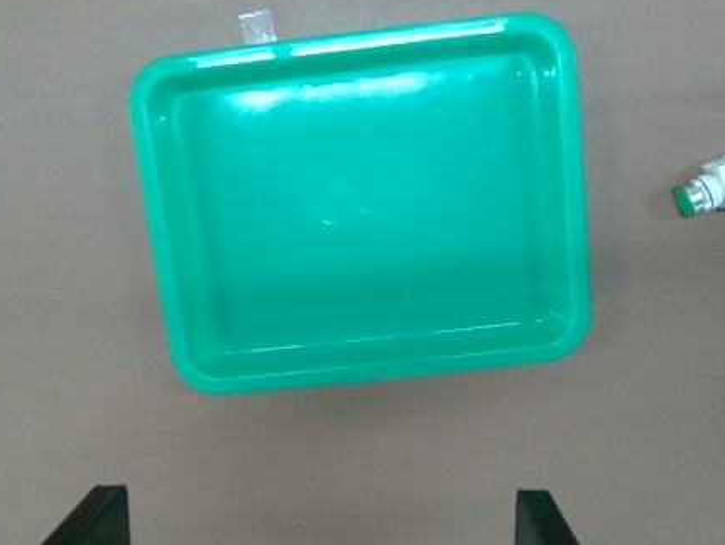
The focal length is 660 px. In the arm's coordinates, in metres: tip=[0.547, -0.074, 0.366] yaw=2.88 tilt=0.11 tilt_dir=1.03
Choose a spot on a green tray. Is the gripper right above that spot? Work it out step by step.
Green tray: at (365, 197)
Where the gripper would land: (366, 241)
Offset right in the picture ≈ 0.001 m
Offset up in the picture ≈ 0.036 m
Picture right, in the arm's axes = (cos(yaw), sin(yaw)) = (cos(2.88), sin(2.88)) = (-0.966, 0.259)
Picture up, in the arm's axes = (-sin(yaw), cos(yaw)) = (-0.259, -0.966)
Move = offset right · picture right + offset up · picture up = 0.001 · (-0.966, 0.259) + 0.036 · (-0.259, -0.966) = (-0.010, -0.035) m
Goal = tip + move = (0.547, -0.074) + (-0.010, -0.035) = (0.537, -0.109) m
Distance to move = √((-0.010)² + (-0.035)²) = 0.036 m
Lined up (within 0.02 m)? 0.036 ≥ 0.02, so no
